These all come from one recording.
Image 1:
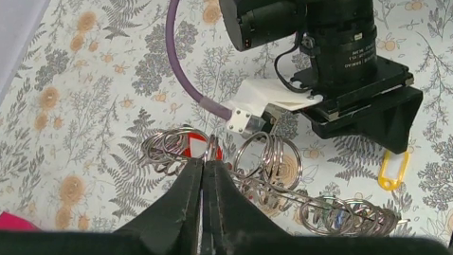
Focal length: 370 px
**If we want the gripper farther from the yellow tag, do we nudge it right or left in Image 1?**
Left.

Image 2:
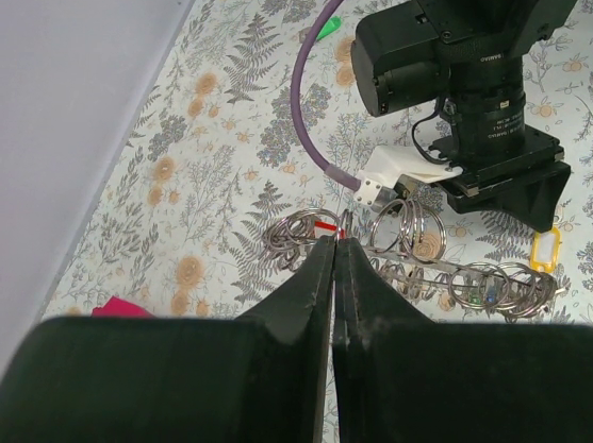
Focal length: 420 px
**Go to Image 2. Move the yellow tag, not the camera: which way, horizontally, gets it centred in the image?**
Left.

